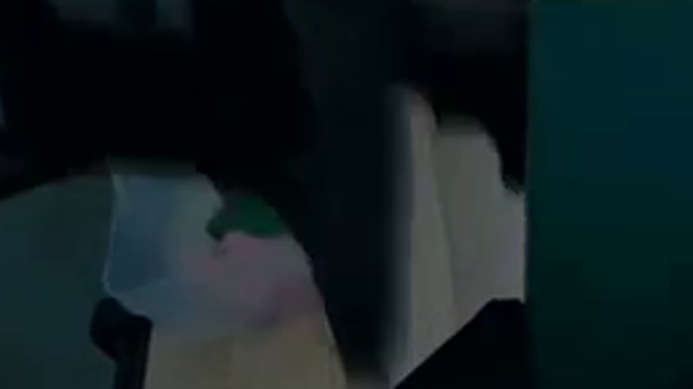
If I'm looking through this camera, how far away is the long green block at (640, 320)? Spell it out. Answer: nine centimetres
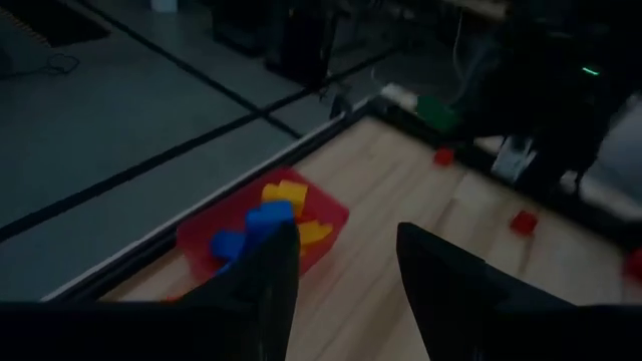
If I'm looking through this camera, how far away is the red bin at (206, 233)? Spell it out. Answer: forty centimetres
